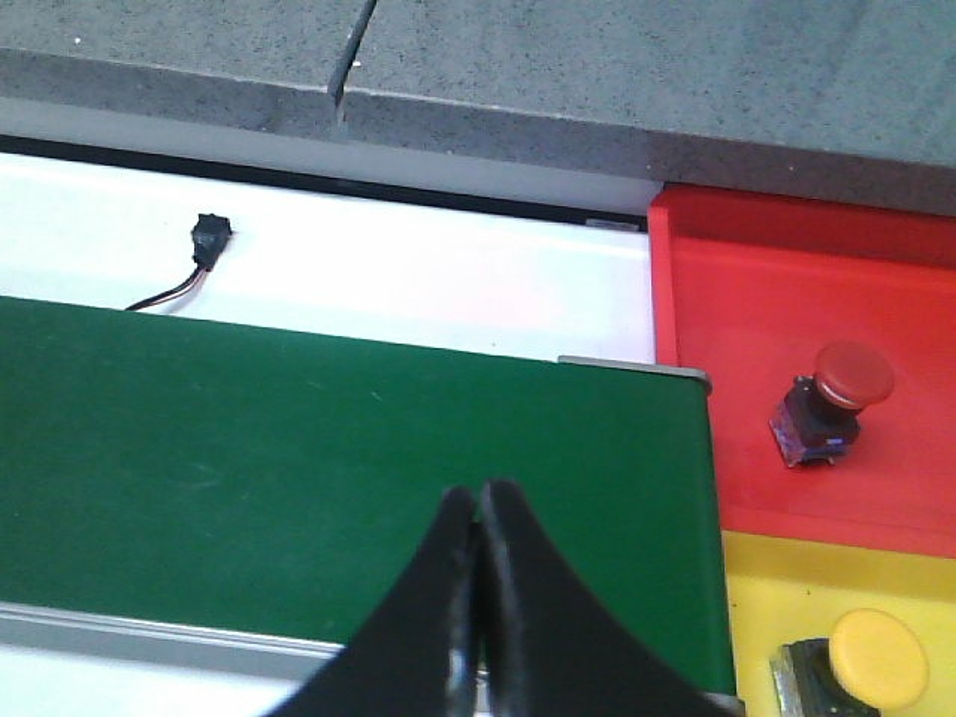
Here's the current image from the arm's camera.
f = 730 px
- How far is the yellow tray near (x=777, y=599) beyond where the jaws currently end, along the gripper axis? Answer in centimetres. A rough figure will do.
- The yellow tray near (x=777, y=599): 21 centimetres.
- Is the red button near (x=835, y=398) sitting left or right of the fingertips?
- I'm going with right.
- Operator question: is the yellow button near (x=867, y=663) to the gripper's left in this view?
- no
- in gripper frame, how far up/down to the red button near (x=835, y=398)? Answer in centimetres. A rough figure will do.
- It's 9 centimetres down.
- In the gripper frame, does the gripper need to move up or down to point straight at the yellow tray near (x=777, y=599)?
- It's down in the gripper's frame.
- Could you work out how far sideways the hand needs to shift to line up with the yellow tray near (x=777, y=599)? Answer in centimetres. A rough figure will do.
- 15 centimetres right, roughly.
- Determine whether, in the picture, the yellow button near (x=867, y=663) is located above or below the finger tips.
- The yellow button near (x=867, y=663) appears below the finger tips in the picture.
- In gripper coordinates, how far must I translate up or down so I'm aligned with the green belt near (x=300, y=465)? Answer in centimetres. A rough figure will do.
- Move the gripper 10 centimetres down.
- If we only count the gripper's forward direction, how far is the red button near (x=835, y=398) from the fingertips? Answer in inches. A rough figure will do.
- 10 inches in the pointing direction.
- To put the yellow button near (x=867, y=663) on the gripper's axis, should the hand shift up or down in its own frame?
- It's down.
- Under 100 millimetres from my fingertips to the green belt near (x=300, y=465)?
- no
